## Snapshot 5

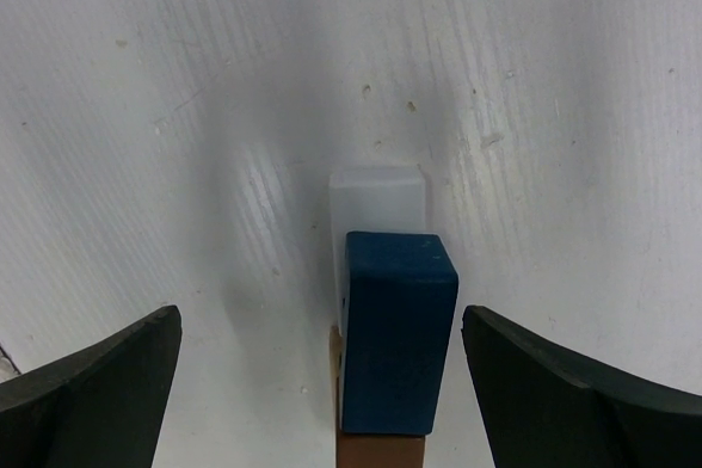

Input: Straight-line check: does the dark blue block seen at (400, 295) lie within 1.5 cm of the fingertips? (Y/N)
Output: N
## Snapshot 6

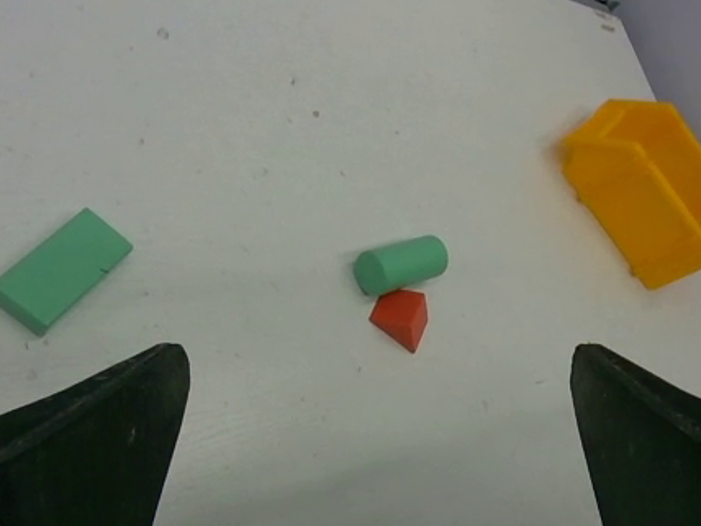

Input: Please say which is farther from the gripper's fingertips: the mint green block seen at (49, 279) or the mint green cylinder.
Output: mint green cylinder
